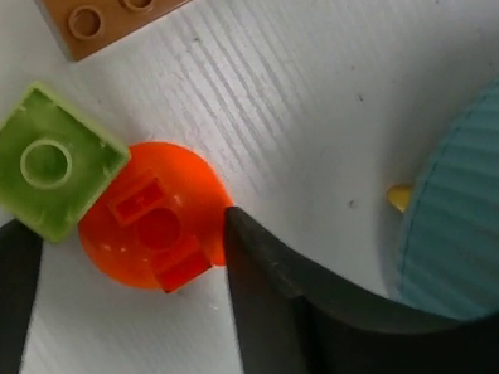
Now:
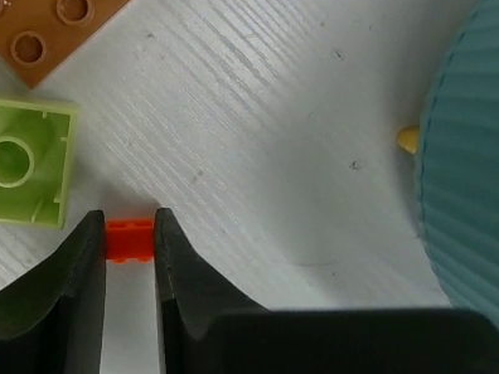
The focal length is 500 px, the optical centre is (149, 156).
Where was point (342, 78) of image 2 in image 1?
[358, 121]
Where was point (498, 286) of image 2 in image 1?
hidden
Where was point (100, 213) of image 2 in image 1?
moved
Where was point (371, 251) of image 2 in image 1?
hidden
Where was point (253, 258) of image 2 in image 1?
hidden
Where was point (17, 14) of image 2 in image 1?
out of view
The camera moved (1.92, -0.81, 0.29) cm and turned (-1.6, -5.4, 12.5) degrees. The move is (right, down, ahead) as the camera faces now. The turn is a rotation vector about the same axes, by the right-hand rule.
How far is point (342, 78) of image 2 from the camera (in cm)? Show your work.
Match in image 1: (358, 121)
Lens distortion: small
Without the rotation = (358, 121) rotated by (1.6, 5.4, -12.5) degrees = (401, 53)
Disparity in x = 401 - 342 = 59 px
Pixels from centre = 401 - 149 = 252 px
Depth = (focal length × move right - pixels from centre × move ahead) / disparity = (500 × 1.92 - 252 × 0.29) / 59 = (960 - 73.08) / 59 = 886.92 / 59 = 15.0 cm
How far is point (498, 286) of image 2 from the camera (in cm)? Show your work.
Match in image 1: hidden, so can't triangulate
Estimated depth ≈ 10.3 cm
